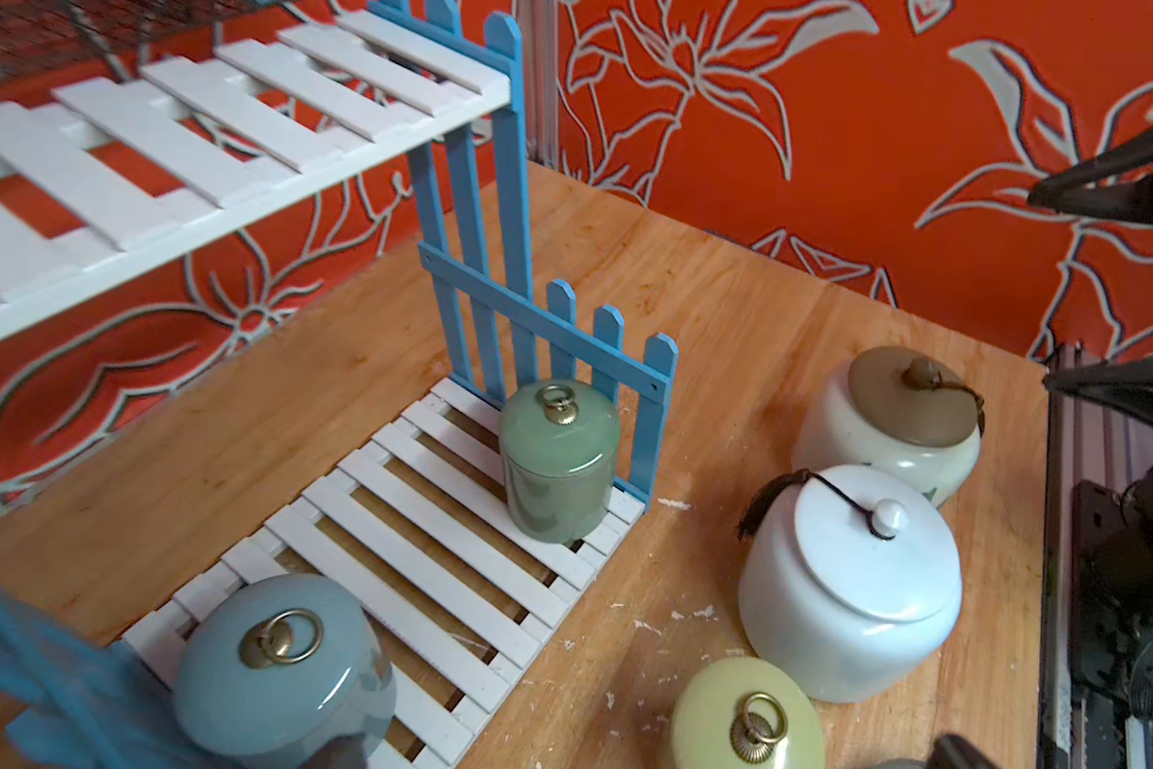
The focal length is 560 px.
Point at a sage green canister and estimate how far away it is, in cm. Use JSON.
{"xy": [561, 422], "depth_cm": 36.2}
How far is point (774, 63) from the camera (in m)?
0.64
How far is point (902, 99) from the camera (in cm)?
60.3
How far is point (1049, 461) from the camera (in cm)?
55.4
